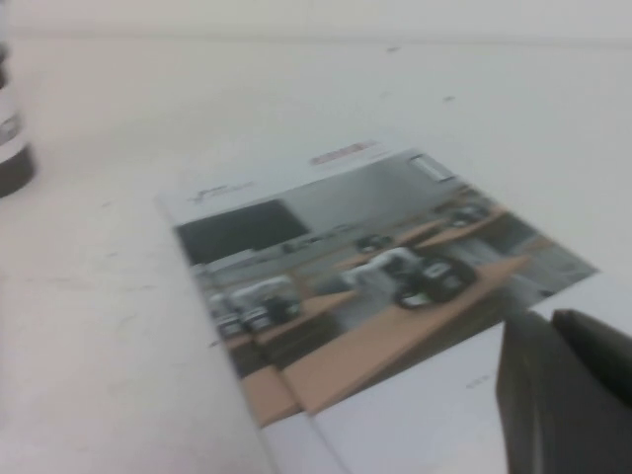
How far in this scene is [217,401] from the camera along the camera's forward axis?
1.047 feet

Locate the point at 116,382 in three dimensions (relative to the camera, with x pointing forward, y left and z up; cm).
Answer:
(33.1, 10.6, -7.7)

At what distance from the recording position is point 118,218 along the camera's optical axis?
451 millimetres

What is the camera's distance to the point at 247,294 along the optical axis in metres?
0.383

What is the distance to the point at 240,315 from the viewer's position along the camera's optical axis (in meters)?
0.369

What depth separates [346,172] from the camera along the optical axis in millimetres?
501

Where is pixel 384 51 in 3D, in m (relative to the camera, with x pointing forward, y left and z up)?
(0.716, -0.091, 0.230)

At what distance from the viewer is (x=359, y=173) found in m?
0.499

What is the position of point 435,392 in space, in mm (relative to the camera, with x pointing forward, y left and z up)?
(321, -69, -80)

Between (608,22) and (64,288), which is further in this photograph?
(608,22)

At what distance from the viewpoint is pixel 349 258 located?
0.412m

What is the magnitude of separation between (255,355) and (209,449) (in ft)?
0.204

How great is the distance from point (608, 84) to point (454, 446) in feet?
1.633

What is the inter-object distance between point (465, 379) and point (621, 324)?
110 mm

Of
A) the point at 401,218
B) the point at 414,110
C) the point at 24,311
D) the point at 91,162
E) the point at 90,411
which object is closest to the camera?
the point at 90,411

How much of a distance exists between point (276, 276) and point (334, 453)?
0.445 feet

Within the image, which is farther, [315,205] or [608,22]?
[608,22]

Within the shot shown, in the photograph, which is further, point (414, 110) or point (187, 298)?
point (414, 110)

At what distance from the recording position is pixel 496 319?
14.33 inches

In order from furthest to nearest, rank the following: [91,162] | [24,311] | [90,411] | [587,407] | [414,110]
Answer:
[414,110] → [91,162] → [24,311] → [90,411] → [587,407]

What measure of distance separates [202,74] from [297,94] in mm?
118

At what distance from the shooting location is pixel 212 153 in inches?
20.74

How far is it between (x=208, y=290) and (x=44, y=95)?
1.197 feet
